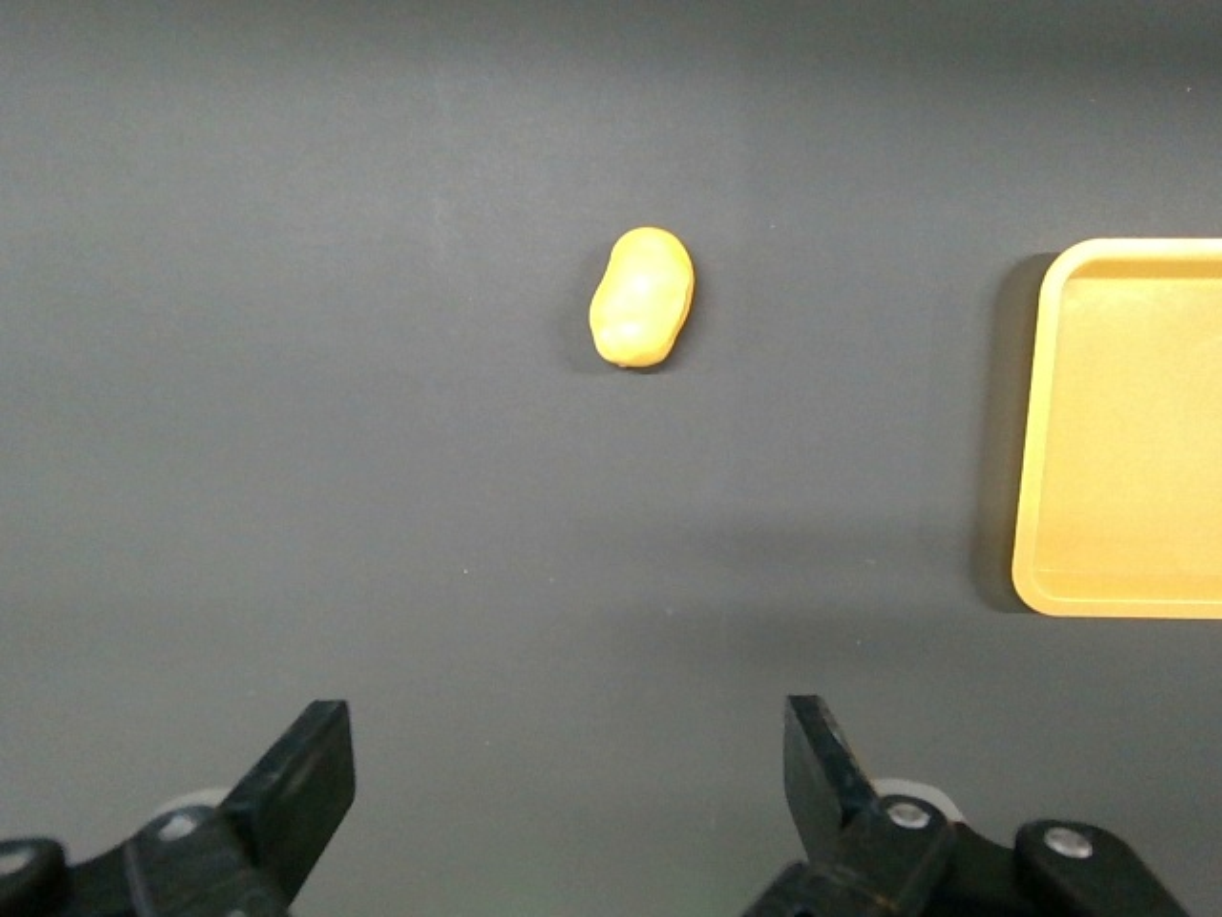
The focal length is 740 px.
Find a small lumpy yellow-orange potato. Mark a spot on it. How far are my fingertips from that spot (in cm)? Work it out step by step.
Where the fingertips would meet: at (570, 746), depth ≈ 16.4 cm
Small lumpy yellow-orange potato: at (642, 297), depth ≈ 48.2 cm
Forward = object depth - fingertip depth = 48.2 - 16.4 = 31.8 cm
Right of the fingertips ≈ 2.7 cm
Down from the fingertips ≈ -17.3 cm
Straight-line distance = √(forward² + right² + down²) = √(31.8² + 2.7² + (-17.3)²) = 36.3 cm
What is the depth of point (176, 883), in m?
0.090
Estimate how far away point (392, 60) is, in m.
0.504
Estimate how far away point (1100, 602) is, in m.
0.529
